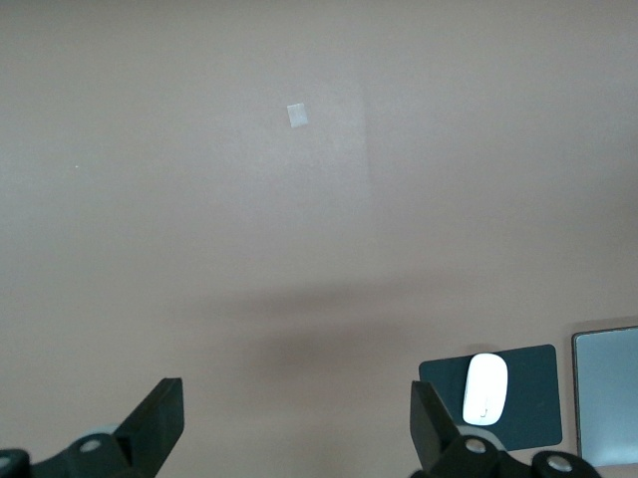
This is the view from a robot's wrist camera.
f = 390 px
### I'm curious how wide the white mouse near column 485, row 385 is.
Probably around 0.059 metres.

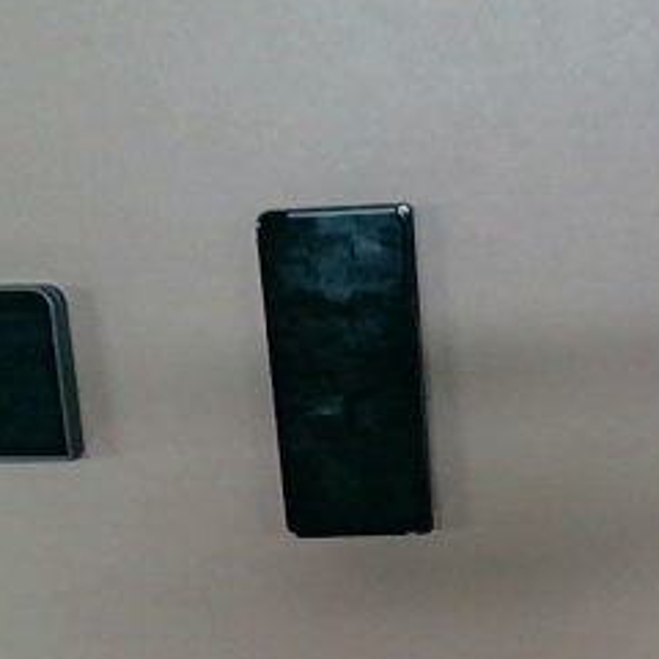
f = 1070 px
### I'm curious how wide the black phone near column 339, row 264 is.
Probably around 0.071 metres.

